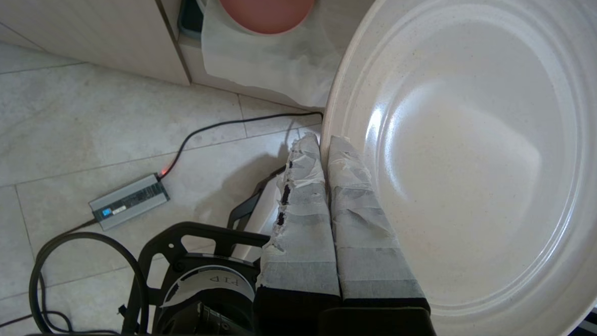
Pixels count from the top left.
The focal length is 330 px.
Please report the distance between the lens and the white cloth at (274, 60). Estimated at 0.695 meters.
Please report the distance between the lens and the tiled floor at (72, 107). Estimated at 1.032 meters.
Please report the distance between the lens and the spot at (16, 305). Estimated at 1.048 meters.
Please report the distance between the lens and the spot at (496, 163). Estimated at 0.183 meters.
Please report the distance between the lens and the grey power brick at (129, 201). Estimated at 1.044 meters.
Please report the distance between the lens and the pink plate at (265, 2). Estimated at 0.657 meters.
